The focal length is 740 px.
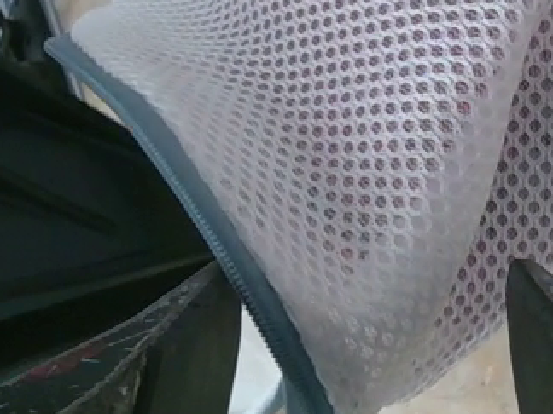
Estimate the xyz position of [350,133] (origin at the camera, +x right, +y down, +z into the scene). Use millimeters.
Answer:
(15, -14, 145)

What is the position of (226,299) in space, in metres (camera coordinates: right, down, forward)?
(-0.008, 0.016, 0.136)

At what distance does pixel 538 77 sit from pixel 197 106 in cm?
7.2

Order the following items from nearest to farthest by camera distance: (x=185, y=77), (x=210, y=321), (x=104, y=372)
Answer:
1. (x=104, y=372)
2. (x=210, y=321)
3. (x=185, y=77)

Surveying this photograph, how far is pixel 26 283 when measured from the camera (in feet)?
0.539

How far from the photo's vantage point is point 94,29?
174 mm

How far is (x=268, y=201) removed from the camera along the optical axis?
140 mm

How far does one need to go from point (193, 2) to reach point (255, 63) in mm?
28

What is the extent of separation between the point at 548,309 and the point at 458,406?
0.142 meters

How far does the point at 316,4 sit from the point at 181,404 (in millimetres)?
88

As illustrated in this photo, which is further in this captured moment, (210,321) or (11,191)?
(11,191)

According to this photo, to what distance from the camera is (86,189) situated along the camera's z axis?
0.583 feet

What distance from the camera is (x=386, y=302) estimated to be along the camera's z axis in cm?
13.9

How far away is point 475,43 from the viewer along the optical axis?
0.142 m

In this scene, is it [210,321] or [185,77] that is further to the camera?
[185,77]

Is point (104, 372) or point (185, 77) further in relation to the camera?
point (185, 77)

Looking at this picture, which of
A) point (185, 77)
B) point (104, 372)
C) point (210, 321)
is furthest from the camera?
point (185, 77)

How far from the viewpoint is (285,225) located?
0.139m

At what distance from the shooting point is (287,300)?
5.28 inches

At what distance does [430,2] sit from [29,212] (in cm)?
9.9

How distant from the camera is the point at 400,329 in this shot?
142mm

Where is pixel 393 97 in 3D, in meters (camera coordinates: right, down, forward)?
(0.023, -0.022, 0.143)

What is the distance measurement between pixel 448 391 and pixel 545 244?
0.098 metres
